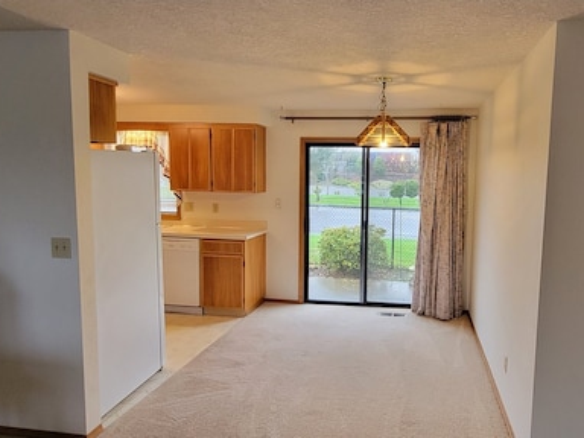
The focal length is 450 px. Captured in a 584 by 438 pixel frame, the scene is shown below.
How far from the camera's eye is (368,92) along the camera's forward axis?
151 inches

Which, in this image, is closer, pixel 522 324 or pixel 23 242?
pixel 522 324

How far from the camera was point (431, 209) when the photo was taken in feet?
15.4

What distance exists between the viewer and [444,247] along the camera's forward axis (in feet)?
15.2

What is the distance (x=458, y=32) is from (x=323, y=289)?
12.5 ft

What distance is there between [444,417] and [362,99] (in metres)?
2.83

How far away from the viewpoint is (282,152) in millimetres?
5324

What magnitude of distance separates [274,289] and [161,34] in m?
3.57

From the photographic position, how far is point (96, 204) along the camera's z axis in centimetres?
285

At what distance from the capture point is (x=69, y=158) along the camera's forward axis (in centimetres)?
263

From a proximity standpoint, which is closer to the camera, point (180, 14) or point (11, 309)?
point (180, 14)

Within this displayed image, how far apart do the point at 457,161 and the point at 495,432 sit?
281 cm

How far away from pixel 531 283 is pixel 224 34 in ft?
6.63

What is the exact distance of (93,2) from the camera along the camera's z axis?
2070mm

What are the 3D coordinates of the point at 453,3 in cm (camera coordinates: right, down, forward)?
(66, -88, 176)

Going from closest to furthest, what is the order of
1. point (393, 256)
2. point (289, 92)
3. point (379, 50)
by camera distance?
point (379, 50) < point (289, 92) < point (393, 256)

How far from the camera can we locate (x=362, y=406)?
2972mm

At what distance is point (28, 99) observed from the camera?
2.66m

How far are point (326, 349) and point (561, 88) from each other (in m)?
2.87

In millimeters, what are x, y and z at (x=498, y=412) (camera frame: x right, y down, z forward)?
(1342, 1266, 2770)

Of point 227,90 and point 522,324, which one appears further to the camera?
point 227,90

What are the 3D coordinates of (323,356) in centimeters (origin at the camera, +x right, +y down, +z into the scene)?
(28, 116, 382)

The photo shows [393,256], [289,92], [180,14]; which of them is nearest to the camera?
[180,14]
